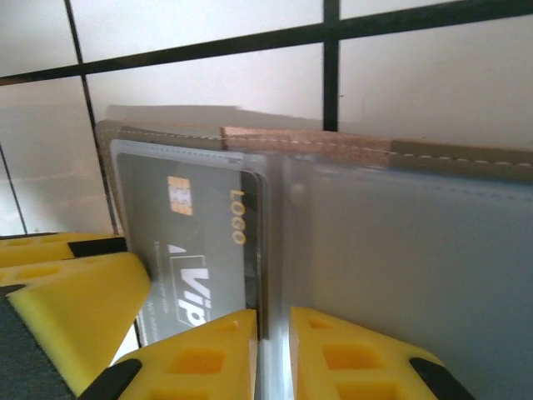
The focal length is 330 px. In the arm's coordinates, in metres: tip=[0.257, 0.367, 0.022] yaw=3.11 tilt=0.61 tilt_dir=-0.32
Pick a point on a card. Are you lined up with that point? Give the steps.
Card: at (196, 237)
Going straight down, the gripper lands at: (273, 325)
Gap right in the picture ~ -0.024 m
Gap up in the picture ~ 0.022 m
Picture right, in the arm's axes = (cos(yaw), sin(yaw)) = (cos(3.11), sin(3.11)) = (-1.000, 0.032)
Picture up, in the arm's axes = (-sin(yaw), cos(yaw)) = (-0.032, -1.000)
Move = gap right * picture right + gap up * picture up = -0.024 * (-1.000, 0.032) + 0.022 * (-0.032, -1.000) = (0.023, -0.023) m
New position = tip + move = (0.257, 0.367) + (0.023, -0.023) = (0.280, 0.344) m
Distance to move = sqrt(0.023**2 + (-0.023)**2) = 0.033 m
Lined up (within 0.02 m)? 0.033 >= 0.02, so no
